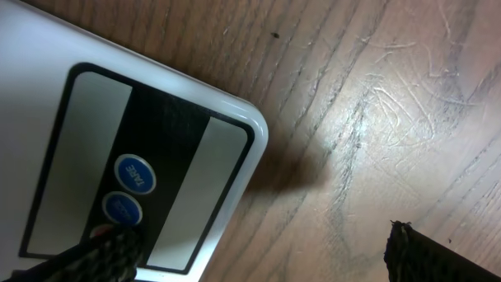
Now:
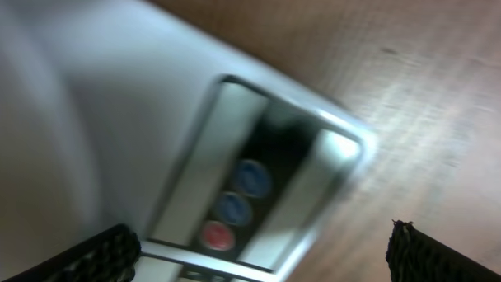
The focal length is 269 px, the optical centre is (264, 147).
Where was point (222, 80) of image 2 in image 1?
[74, 69]
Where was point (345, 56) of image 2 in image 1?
[229, 41]
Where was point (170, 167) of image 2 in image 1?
[32, 171]
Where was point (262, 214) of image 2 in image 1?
[156, 213]
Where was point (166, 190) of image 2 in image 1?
[34, 197]
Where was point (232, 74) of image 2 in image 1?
[84, 62]
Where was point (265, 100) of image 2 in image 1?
[128, 87]
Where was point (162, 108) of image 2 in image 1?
[8, 104]
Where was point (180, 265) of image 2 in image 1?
hidden
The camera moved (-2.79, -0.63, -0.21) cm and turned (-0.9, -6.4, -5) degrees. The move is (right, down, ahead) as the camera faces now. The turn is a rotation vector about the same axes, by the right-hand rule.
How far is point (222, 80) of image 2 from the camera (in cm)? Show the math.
In image 1: (74, 69)
Lens distortion: small
Corrected for the turn = (74, 69) rotated by (0.9, 6.4, 5) degrees = (122, 56)
Shift in x = 122 - 222 = -100 px
Pixels from centre = 122 - 264 = -142 px
Depth = (focal length * move right - pixels from centre * move ahead) / shift = (269 * (-2.79) - (-142) * (-0.21)) / (-100) = (-750.51 - 29.82) / (-100) = -780.33 / (-100) = 7.8 cm
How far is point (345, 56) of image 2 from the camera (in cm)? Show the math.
In image 1: (229, 41)
Lens distortion: small
Corrected for the turn = (229, 41) rotated by (0.9, 6.4, 5) degrees = (269, 35)
Shift in x = 269 - 345 = -76 px
Pixels from centre = 269 - 264 = 5 px
Depth = (focal length * move right - pixels from centre * move ahead) / shift = (269 * (-2.79) - 5 * (-0.21)) / (-76) = (-750.51 - (-1.05)) / (-76) = -749.46 / (-76) = 9.9 cm
